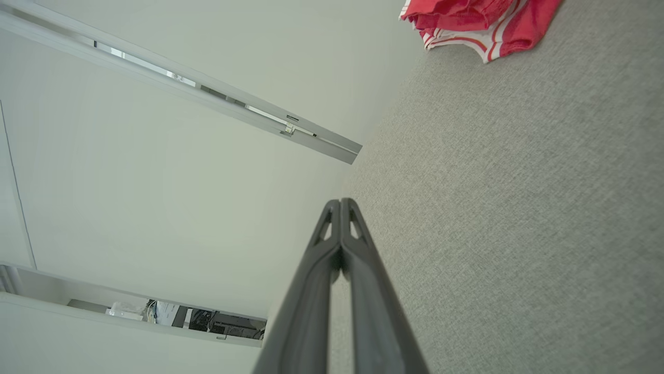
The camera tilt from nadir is 70 degrees.
